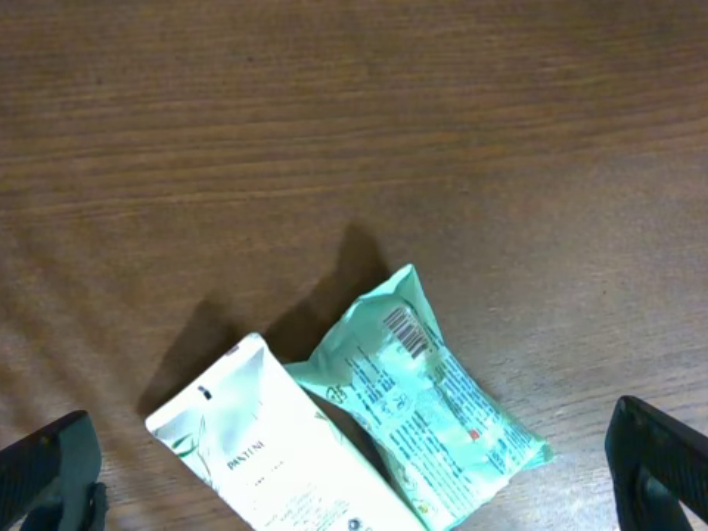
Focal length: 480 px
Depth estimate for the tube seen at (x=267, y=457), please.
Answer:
21.7 cm.
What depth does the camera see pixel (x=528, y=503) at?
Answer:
27.9 cm.
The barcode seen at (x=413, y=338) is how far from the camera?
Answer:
22.0 cm.
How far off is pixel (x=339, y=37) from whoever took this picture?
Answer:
22.3 cm.
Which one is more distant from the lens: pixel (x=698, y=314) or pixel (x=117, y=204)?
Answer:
Pixel (x=698, y=314).
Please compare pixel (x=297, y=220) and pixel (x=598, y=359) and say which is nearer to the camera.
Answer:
Pixel (x=297, y=220).
